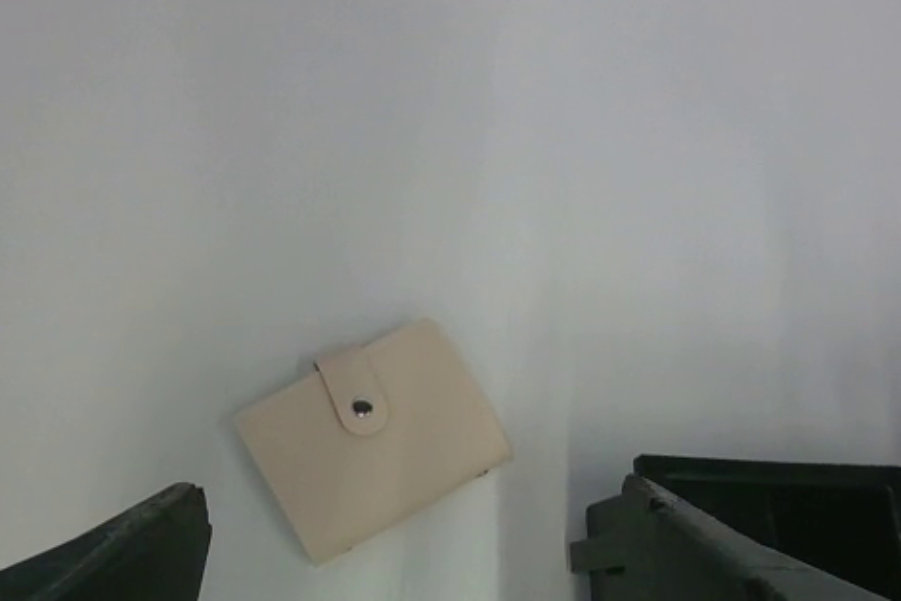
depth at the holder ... 33.8 centimetres
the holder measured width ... 10.7 centimetres
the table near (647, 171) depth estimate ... 41.7 centimetres
